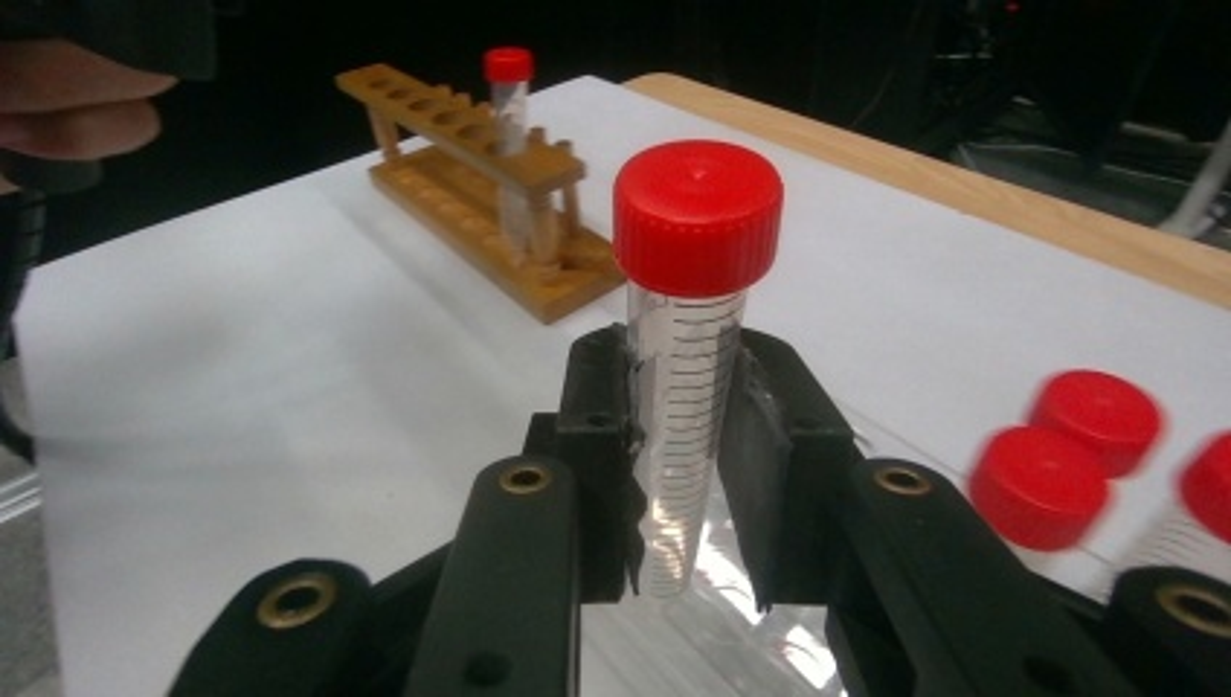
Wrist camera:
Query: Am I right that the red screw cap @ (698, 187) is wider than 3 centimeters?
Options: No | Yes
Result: No
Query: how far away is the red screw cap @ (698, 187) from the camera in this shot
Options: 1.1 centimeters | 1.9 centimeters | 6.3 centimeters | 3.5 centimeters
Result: 6.3 centimeters
